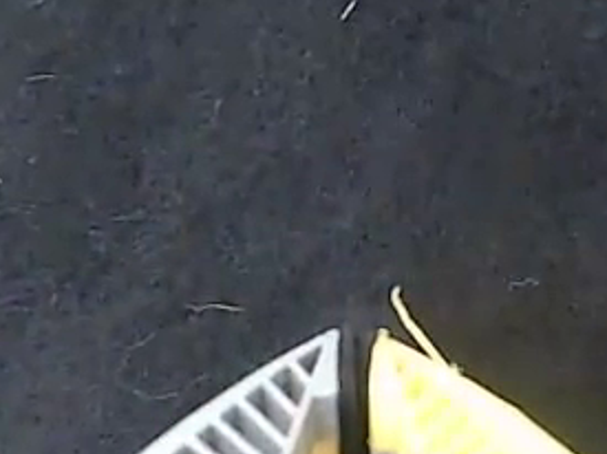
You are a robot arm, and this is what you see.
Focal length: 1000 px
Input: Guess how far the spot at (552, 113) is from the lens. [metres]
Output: 0.159 m
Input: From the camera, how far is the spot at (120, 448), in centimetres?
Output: 15.6 cm
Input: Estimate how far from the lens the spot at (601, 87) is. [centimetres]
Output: 15.9 cm
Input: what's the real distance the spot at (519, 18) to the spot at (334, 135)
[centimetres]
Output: 3.6 cm
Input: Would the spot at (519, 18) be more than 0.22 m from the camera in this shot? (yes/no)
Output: no
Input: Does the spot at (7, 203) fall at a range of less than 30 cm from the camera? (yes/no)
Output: yes
